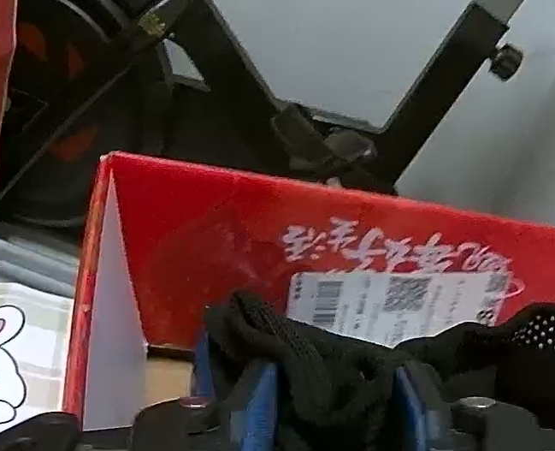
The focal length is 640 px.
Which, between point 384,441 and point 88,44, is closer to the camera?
point 384,441

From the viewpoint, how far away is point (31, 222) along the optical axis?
3.539 ft

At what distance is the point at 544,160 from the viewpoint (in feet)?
3.674

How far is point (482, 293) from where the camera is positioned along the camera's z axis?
0.360 m

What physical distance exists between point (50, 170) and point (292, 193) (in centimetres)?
81.7

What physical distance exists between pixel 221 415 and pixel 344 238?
0.732 feet

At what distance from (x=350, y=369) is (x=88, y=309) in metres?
0.099

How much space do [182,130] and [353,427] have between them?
2.983 feet

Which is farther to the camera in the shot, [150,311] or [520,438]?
[150,311]

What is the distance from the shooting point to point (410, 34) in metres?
1.127

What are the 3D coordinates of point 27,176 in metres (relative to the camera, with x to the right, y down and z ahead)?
(-0.425, -0.082, 1.027)

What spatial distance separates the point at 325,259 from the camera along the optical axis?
330 mm

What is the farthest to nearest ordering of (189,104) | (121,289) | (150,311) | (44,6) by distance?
(189,104), (44,6), (150,311), (121,289)

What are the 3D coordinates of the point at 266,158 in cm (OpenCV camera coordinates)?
(-1.8, -10.2, 98.2)

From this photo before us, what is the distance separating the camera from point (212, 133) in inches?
39.82

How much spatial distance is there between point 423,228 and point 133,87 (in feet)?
2.314

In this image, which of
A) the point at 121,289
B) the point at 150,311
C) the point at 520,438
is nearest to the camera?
the point at 520,438

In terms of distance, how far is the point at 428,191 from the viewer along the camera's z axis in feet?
4.269

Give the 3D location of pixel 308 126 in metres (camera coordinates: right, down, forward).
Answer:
(0.035, -0.115, 0.738)

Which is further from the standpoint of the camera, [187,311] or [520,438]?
[187,311]

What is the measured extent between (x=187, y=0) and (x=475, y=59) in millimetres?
419

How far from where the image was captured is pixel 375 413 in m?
0.142

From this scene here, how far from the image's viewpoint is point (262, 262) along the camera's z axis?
1.066ft
